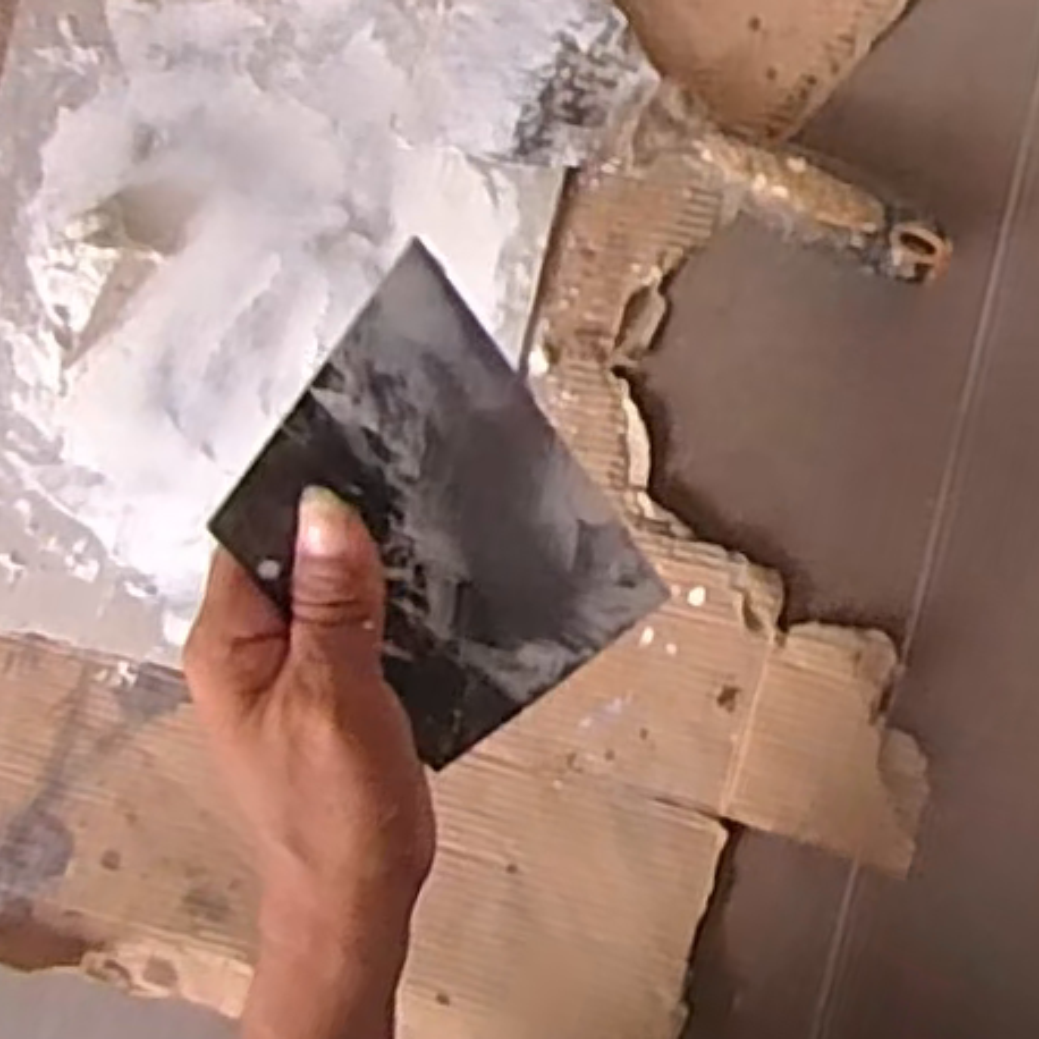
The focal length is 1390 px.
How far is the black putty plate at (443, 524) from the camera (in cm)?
41.8
